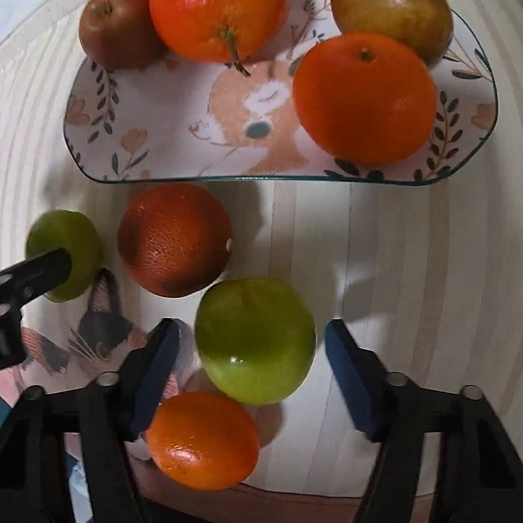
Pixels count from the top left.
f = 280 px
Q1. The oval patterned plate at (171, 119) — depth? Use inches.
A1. Roughly 5.9in.

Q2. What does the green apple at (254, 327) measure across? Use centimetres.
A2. Roughly 4.8cm.

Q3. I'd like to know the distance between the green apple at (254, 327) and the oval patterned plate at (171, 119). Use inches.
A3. They're about 5.1in apart.

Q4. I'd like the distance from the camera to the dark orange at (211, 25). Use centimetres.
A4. I'd say 9.2cm.

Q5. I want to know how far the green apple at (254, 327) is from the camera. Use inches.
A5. 3.9in or so.

